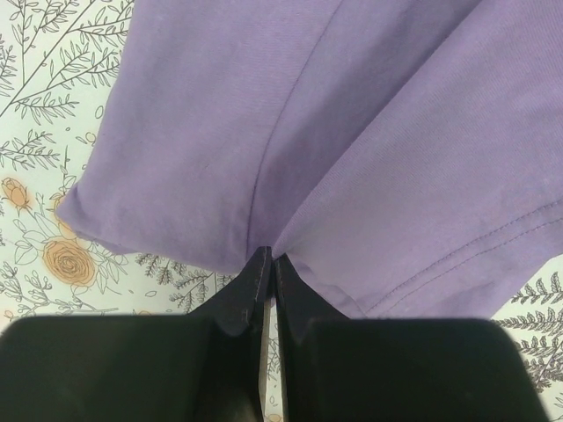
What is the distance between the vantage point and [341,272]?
0.187 m

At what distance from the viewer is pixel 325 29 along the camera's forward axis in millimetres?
147

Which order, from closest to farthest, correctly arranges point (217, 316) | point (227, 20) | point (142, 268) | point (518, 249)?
point (217, 316), point (227, 20), point (518, 249), point (142, 268)

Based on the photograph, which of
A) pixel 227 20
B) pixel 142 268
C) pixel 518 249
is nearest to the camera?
pixel 227 20

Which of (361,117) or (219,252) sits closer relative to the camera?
(361,117)

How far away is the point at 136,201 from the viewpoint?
0.190 meters

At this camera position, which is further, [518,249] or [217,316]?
[518,249]

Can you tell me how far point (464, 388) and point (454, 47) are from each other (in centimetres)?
14.7

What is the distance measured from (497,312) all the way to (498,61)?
0.461ft

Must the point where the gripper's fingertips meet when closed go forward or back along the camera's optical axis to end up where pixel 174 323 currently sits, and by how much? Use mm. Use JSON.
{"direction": "back", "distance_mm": 116}

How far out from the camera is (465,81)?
139mm

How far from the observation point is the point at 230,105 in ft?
0.541

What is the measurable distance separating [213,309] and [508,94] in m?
0.145

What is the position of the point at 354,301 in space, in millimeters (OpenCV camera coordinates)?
(46, 51, 199)

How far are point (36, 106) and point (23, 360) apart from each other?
0.206m

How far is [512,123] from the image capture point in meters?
0.147

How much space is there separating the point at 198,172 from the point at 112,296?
0.126 metres

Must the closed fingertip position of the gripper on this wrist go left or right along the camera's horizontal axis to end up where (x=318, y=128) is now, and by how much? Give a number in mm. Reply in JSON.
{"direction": "right", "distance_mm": 22}

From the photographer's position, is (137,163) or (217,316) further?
(137,163)

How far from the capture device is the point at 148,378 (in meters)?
0.030

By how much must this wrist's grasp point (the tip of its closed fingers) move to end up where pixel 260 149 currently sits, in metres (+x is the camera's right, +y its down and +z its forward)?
(-0.006, -0.051, 0.024)

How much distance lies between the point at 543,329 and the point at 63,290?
315 millimetres

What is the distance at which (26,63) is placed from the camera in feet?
0.589

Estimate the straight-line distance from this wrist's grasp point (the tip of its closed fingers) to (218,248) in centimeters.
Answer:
5.7

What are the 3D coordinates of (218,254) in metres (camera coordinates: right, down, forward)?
(-0.032, 0.023, 0.200)

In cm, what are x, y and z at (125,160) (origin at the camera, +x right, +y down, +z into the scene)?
(-7.9, -2.8, 18.1)

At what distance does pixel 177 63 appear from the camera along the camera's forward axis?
16.0cm
